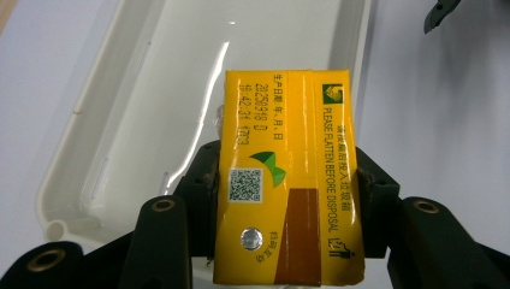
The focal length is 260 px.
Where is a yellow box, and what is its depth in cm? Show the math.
Location: (289, 242)
Opposite edges: (220, 177), (356, 177)
Span in pixels = 356 - 220 = 136 px
Real span ~ 4.2 cm
Depth = focal length * real span / span in pixels = 260 * 4.2 / 136 = 8.0 cm
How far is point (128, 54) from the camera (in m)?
0.238
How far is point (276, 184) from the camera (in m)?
0.079
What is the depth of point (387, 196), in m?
0.072
